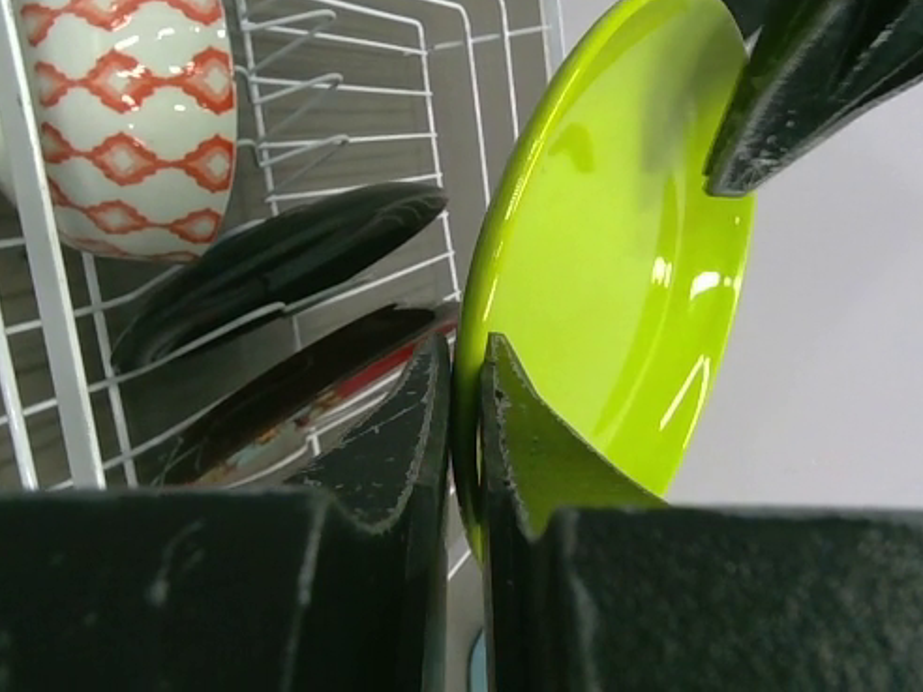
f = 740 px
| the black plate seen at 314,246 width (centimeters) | 3.0 |
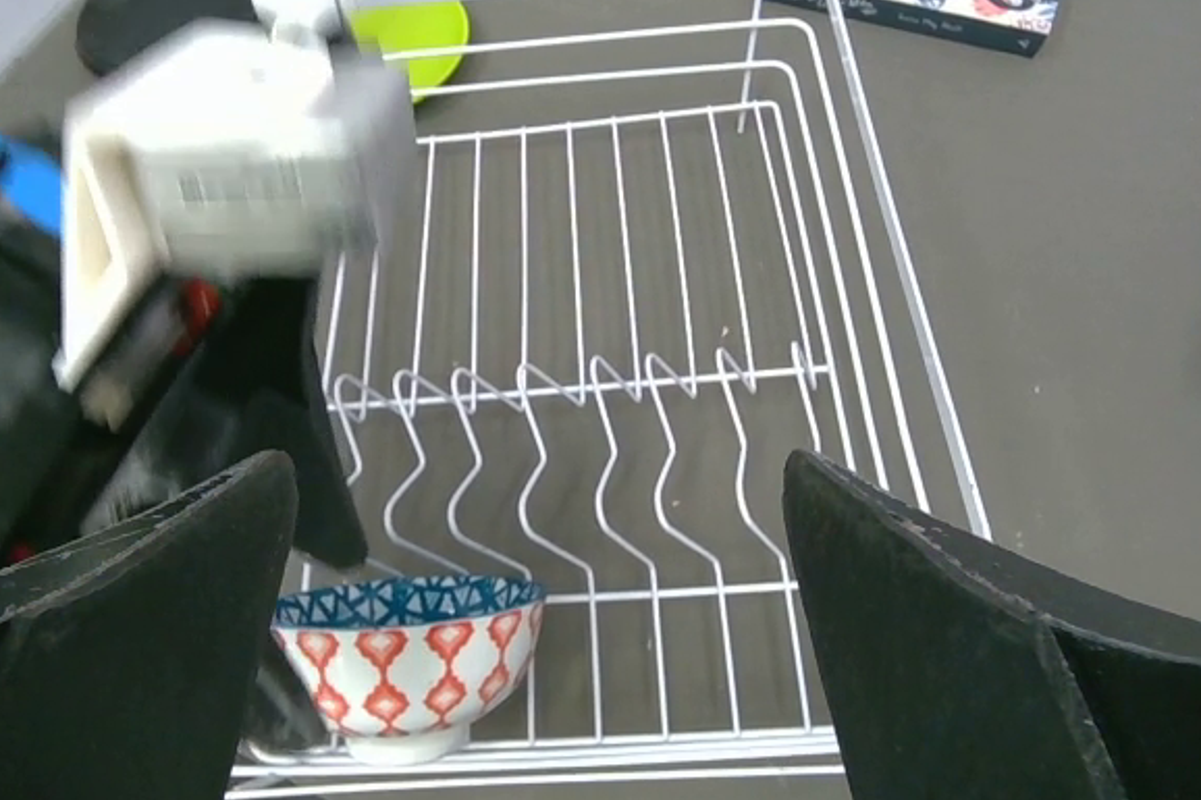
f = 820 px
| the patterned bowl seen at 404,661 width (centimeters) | 8.4 |
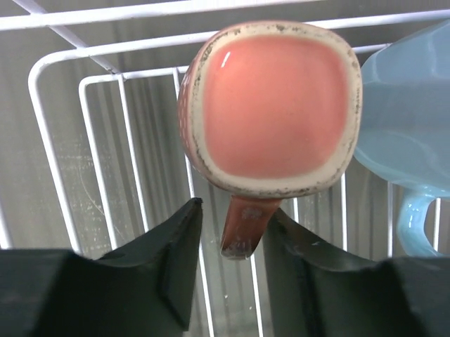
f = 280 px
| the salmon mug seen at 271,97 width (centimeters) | 4.5 |
